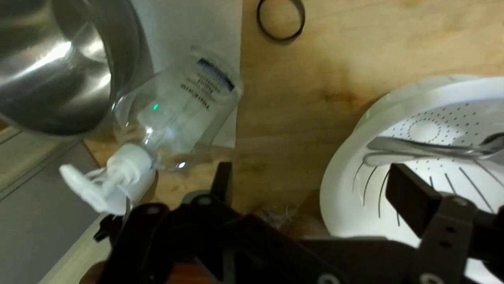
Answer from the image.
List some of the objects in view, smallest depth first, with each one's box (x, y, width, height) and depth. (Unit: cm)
- clear plastic pump bottle: [60, 48, 183, 167], 29.7 cm
- white plastic colander: [320, 75, 184, 208], 35.6 cm
- metal utensil: [364, 133, 140, 33], 38.0 cm
- white paper sheet: [130, 0, 112, 148], 40.8 cm
- stainless steel pot: [0, 0, 139, 136], 44.6 cm

